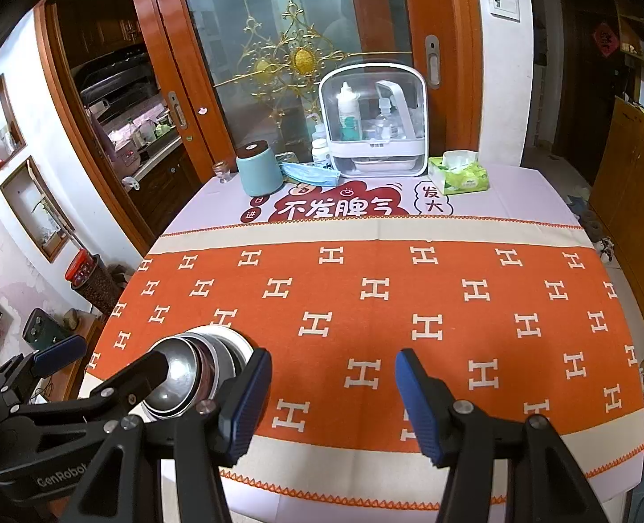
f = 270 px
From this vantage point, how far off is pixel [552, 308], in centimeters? It's roughly 33.5 centimeters from the lens.
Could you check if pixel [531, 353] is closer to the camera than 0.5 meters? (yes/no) yes
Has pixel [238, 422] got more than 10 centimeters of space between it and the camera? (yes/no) no
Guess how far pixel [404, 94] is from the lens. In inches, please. 20.7 inches, roughly.
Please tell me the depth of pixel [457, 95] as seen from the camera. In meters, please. Somewhere near 0.580 meters.
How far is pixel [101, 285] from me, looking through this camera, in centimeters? 115.8 centimeters from the camera.
